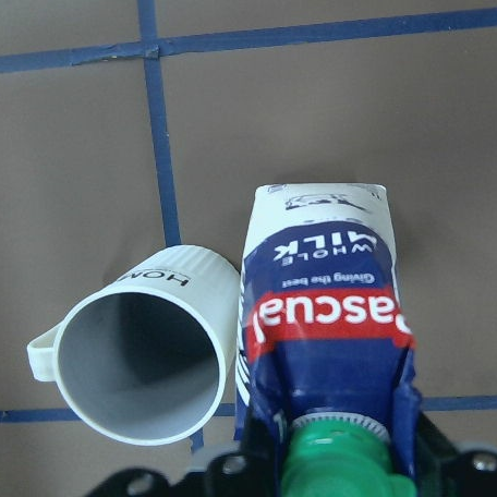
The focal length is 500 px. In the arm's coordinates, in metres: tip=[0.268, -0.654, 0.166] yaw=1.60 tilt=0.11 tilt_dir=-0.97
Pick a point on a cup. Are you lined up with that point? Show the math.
Cup: pixel (140, 355)
Spot straight below the gripper: (336, 287)
Offset right in the image ~ -0.121 m
Offset up in the image ~ -0.036 m
Image right, in the arm's axes = (cos(yaw), sin(yaw)) = (cos(1.60), sin(1.60)) = (-0.029, 1.000)
Image up, in the arm's axes = (-sin(yaw), cos(yaw)) = (-1.000, -0.029)
Move = offset right * image right + offset up * image up = -0.121 * (-0.029, 1.000) + (-0.036) * (-1.000, -0.029) = (0.040, -0.120) m
Target = tip + move = (0.268, -0.654) + (0.040, -0.120) = (0.308, -0.774) m
Length of the move = sqrt(0.040**2 + (-0.120)**2) = 0.126 m
Lined up (within 0.02 m)? 0.126 >= 0.02, so no
